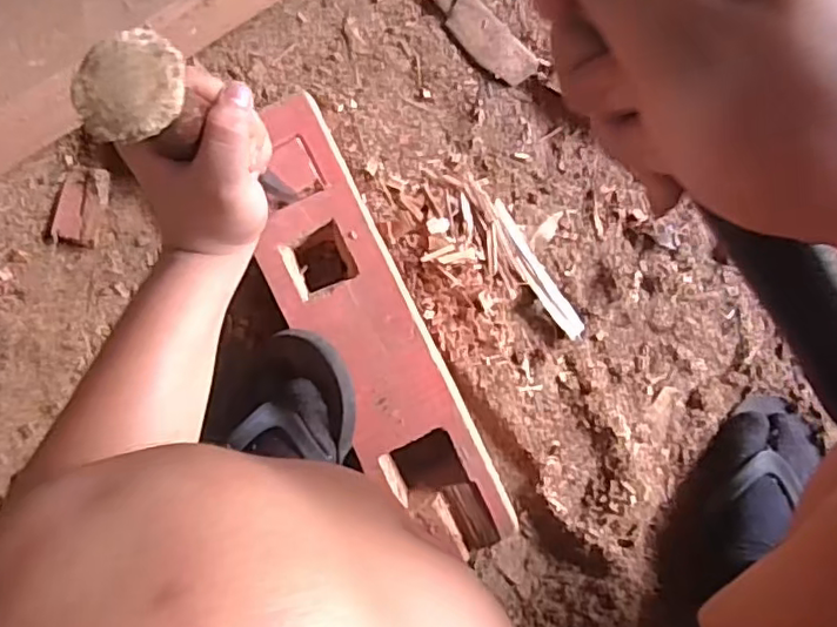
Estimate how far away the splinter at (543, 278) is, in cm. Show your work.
Edge pixels: (493, 203), (581, 335)
True size: about 14.7 cm
Apparent size = sqrt((581 - 493)^2 + (335 - 203)^2) = 159 px
Focal length: about 680 px
Distance from the camera = focal length * true size / apparent size = 680 * 14.7 / 159 = 62.9 cm
